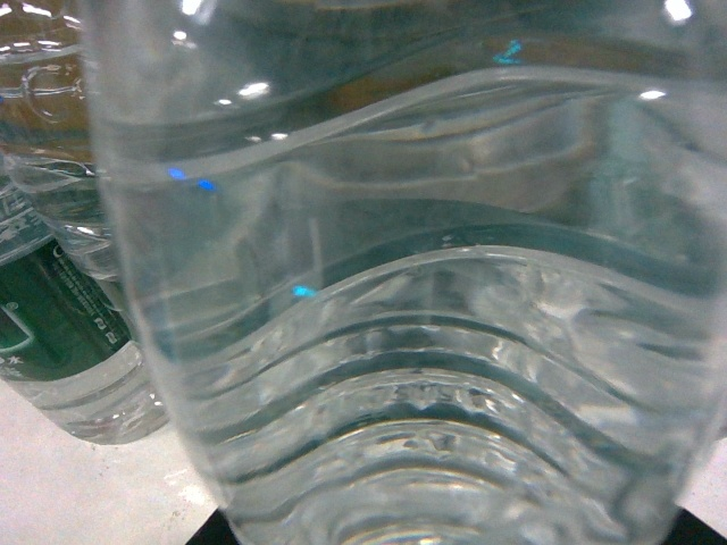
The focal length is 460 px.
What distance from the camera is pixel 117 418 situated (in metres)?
0.20

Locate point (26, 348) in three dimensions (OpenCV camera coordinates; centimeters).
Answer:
(-11.8, 2.1, 15.4)

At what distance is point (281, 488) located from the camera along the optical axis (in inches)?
2.63

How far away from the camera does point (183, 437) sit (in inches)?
8.34

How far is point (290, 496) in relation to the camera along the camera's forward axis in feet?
0.21

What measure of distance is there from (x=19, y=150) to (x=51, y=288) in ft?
0.16

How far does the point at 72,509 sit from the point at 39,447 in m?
0.04

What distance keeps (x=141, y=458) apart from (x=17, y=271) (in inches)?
4.39

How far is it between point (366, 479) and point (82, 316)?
0.380 feet

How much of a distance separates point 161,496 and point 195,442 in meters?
0.03

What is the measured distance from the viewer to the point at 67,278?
0.15m

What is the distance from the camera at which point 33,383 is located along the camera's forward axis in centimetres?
16.9

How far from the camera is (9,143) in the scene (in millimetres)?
116

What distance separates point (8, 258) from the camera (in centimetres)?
13.5

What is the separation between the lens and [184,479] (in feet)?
0.66

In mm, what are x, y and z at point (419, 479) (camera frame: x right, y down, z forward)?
(12, 48, 113)

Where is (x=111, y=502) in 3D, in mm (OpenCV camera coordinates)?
(-114, 95, 197)
